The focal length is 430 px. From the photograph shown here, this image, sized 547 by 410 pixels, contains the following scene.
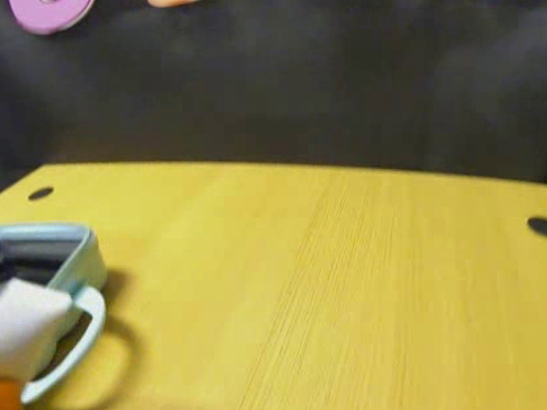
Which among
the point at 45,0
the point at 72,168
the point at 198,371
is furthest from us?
the point at 72,168

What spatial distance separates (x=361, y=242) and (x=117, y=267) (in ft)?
1.04

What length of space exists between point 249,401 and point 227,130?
0.57 metres

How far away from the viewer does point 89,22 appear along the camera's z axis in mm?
704

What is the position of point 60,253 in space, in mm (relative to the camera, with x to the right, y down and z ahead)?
(-255, 57, 458)

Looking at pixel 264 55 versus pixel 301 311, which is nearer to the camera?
pixel 301 311

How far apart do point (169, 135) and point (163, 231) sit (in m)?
0.29

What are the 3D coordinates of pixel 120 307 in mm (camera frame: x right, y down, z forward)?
(-177, 126, 446)

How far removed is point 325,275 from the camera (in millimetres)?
460

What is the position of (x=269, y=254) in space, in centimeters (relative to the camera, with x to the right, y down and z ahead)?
(-0.5, 6.8, 51.0)

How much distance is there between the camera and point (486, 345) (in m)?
0.33

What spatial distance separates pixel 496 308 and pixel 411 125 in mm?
401

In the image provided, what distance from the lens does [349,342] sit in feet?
1.19

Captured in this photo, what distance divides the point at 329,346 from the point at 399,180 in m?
0.39

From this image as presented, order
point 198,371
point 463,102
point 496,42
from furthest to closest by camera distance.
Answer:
point 463,102
point 496,42
point 198,371

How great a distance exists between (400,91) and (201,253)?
1.387ft

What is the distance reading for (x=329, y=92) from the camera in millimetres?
679

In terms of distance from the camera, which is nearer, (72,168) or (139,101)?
(139,101)

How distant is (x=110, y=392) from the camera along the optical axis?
0.33 meters

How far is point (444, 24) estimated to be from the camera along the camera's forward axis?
565 mm

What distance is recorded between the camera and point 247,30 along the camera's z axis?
2.160 feet

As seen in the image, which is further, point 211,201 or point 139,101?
point 139,101

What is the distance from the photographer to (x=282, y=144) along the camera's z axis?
0.75 metres
